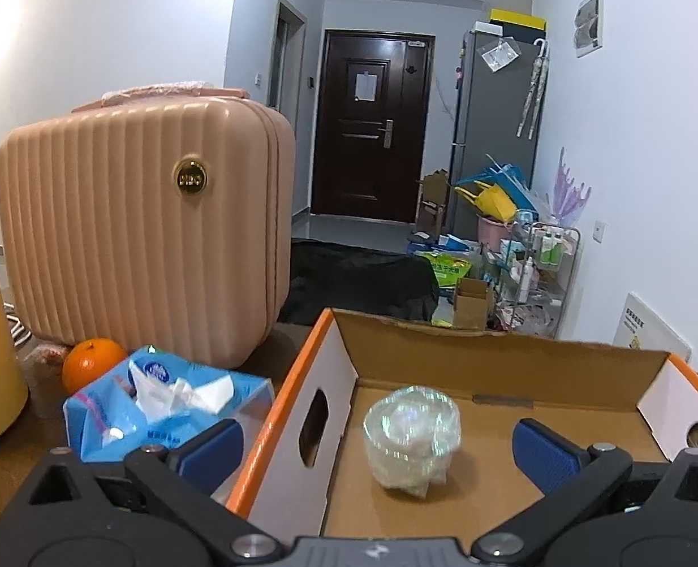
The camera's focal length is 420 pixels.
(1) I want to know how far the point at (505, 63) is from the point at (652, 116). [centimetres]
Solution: 158.4 centimetres
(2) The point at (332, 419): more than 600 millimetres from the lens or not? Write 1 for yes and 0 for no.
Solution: 0
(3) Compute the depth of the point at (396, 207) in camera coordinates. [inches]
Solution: 179.9 inches
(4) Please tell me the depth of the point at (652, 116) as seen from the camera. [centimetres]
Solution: 109.9 centimetres
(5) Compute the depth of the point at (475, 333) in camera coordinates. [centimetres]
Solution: 33.5 centimetres
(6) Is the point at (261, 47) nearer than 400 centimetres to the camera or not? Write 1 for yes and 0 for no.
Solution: 1
